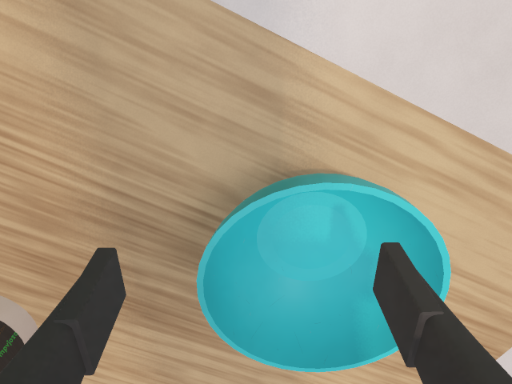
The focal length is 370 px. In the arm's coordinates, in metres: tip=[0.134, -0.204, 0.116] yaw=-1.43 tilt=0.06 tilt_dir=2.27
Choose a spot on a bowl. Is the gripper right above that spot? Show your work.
Bowl: at (313, 271)
Spot straight below the gripper: (253, 207)
Offset right in the picture ≈ 0.034 m
Offset up in the picture ≈ -0.069 m
Picture right, in the arm's axes = (cos(yaw), sin(yaw)) = (cos(-1.43), sin(-1.43)) = (0.140, -0.990)
Picture up, in the arm's axes = (-sin(yaw), cos(yaw)) = (0.990, 0.140)
Move = offset right × picture right + offset up × picture up = 0.034 × (0.140, -0.990) + (-0.069) × (0.990, 0.140) = (-0.064, -0.043) m
Goal = tip + move = (0.134, -0.204) + (-0.064, -0.043) = (0.070, -0.247) m
Length of the move = √((-0.064)² + (-0.043)²) = 0.077 m
Lined up (within 0.02 m)? 0.077 ≥ 0.02, so no
